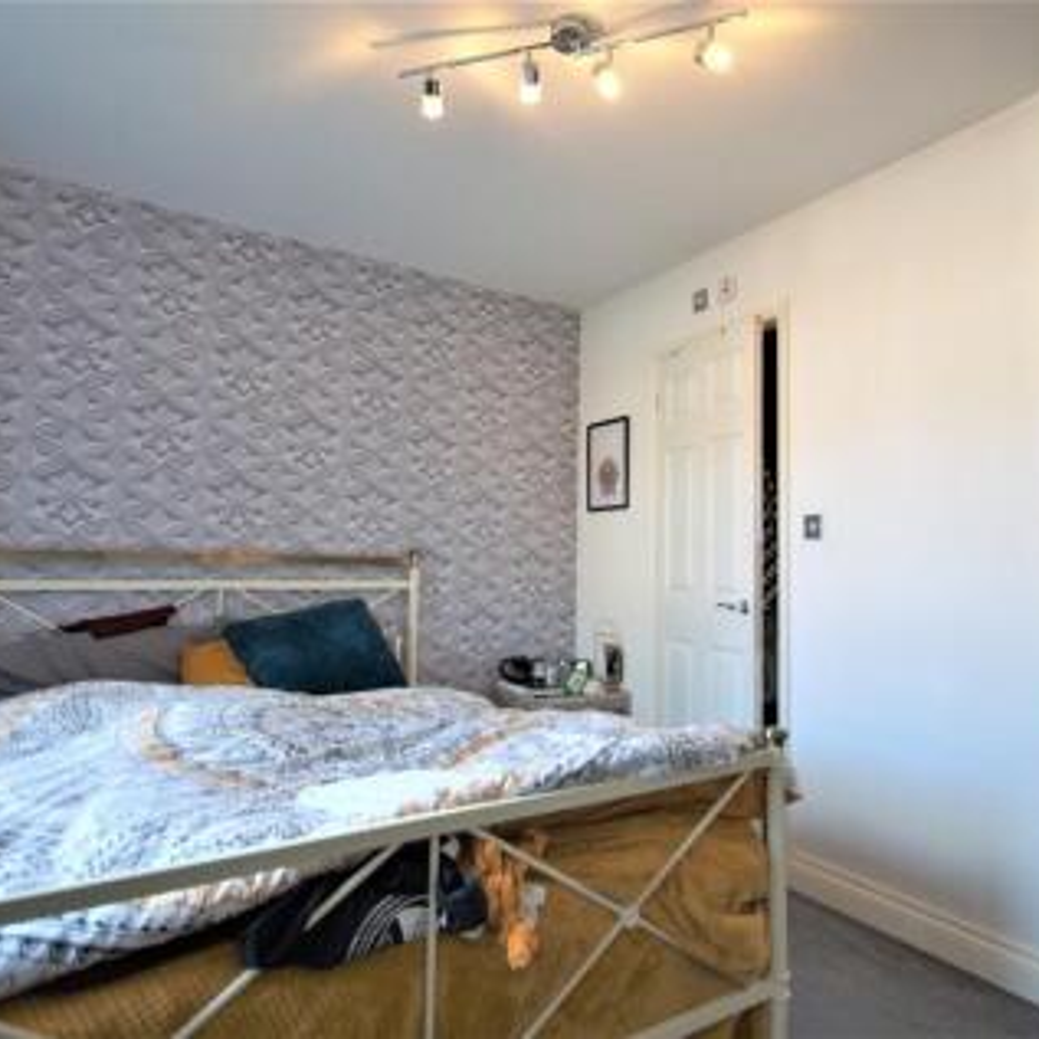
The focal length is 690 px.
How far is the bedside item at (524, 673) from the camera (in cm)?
301.5
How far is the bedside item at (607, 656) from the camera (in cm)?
309.2
